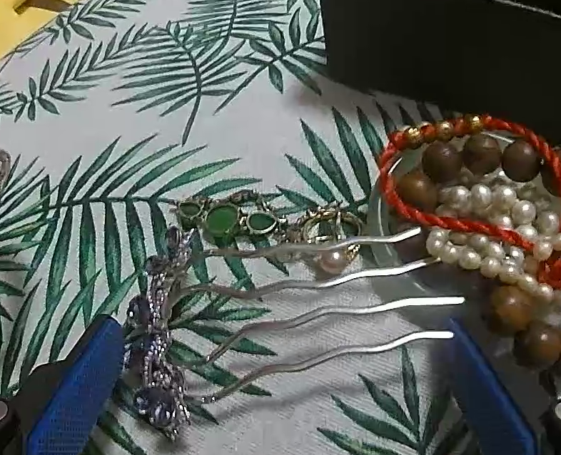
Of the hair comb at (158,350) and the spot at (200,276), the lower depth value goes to the hair comb at (158,350).
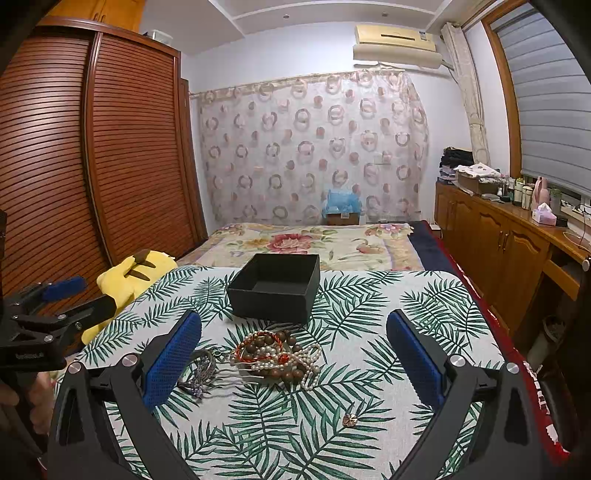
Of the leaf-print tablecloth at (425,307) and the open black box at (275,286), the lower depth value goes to the leaf-print tablecloth.
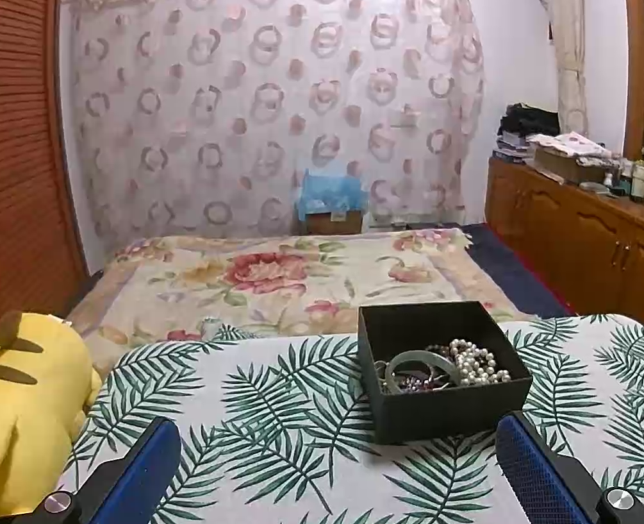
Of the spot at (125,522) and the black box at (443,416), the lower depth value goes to the spot at (125,522).
